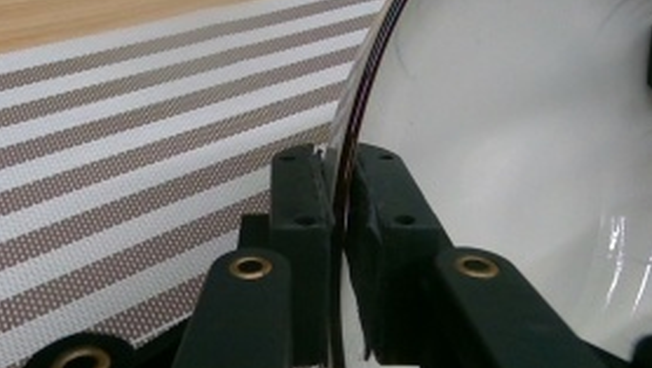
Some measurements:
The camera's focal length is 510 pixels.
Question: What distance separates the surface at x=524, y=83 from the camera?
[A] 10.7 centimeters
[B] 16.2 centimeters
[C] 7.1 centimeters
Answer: [B]

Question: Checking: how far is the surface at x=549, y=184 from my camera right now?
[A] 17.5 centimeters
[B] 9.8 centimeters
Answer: [A]

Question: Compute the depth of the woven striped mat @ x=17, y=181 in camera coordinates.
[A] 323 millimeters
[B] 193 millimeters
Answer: [B]

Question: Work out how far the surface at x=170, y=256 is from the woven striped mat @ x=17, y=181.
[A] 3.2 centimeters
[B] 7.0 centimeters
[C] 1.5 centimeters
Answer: [B]

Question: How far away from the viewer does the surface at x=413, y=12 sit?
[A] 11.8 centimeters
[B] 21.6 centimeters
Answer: [A]

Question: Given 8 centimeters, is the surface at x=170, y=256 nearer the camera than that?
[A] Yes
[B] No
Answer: [B]

